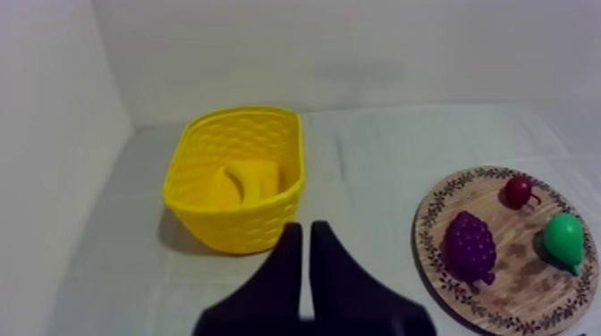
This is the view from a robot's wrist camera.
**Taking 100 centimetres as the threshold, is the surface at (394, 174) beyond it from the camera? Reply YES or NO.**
NO

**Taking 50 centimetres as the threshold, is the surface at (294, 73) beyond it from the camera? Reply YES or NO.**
YES

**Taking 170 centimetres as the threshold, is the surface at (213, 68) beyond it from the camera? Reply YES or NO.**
NO

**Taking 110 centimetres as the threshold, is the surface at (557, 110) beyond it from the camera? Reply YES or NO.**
NO

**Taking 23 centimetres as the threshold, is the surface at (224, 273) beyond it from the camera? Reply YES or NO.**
YES

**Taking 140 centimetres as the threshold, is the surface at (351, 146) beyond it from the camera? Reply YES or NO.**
NO

